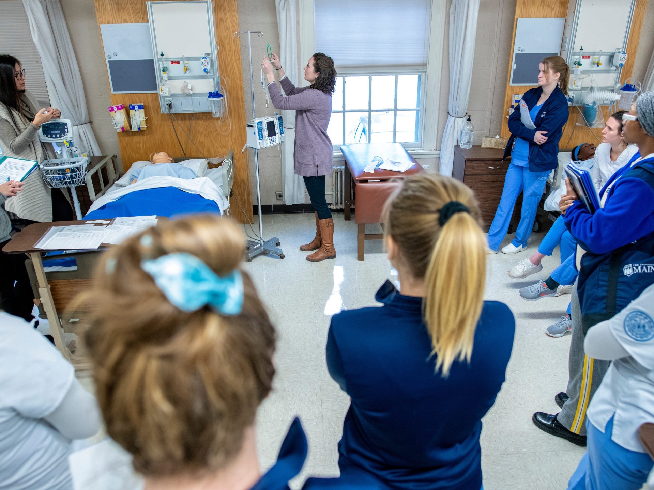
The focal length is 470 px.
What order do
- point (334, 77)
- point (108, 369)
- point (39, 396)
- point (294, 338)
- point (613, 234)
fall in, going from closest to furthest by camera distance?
point (108, 369), point (39, 396), point (613, 234), point (294, 338), point (334, 77)

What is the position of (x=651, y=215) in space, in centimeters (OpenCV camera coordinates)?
(111, -10, 162)

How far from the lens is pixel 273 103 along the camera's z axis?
3.48 metres

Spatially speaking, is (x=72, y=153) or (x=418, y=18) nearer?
(x=72, y=153)

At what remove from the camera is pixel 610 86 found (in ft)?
13.7

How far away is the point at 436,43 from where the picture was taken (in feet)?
14.2

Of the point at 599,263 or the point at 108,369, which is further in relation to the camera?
the point at 599,263

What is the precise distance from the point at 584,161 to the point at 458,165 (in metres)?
1.20

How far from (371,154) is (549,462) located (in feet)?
9.38

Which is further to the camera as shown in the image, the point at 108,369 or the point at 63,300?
the point at 63,300

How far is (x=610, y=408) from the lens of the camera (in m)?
1.33

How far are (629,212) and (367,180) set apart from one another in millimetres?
2233

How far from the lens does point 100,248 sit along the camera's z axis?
2306mm

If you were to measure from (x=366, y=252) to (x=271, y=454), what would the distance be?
226cm

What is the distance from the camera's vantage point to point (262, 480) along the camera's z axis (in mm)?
660

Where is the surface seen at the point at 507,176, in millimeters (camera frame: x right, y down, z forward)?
(1472, -562, 3851)

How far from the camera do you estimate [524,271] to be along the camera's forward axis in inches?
138

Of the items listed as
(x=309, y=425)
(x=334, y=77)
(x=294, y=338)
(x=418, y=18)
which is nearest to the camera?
(x=309, y=425)

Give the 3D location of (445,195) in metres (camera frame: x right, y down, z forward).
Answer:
(0.25, -0.10, 0.99)

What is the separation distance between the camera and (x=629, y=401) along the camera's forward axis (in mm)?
1264

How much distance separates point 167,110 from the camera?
3988 mm

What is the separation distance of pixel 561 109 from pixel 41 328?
387cm

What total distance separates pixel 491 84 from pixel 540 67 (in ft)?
3.78
